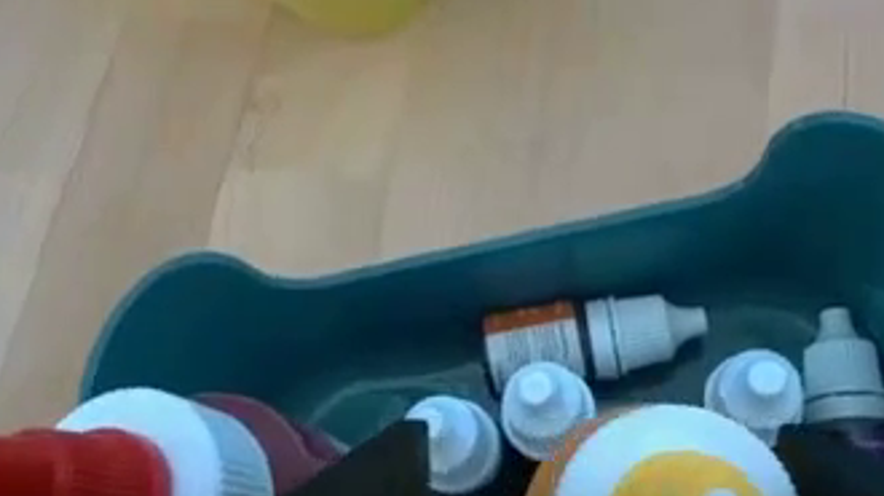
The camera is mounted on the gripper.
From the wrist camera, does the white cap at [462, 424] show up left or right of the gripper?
Left.
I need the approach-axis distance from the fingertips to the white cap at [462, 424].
Approx. 4.1 cm.
